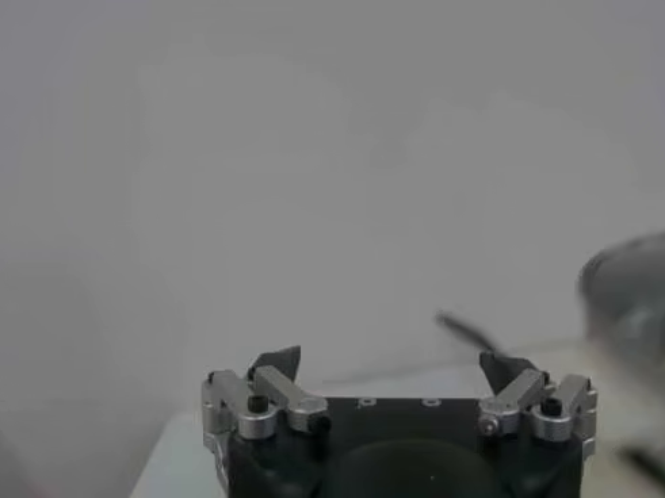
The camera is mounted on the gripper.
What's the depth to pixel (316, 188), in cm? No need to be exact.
52 cm.
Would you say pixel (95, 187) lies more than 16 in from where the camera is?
Yes.
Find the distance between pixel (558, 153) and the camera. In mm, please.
521 mm.
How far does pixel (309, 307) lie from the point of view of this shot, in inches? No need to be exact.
22 in.
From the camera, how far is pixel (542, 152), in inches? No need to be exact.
20 in.
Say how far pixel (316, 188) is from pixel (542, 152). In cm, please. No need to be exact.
28 cm.
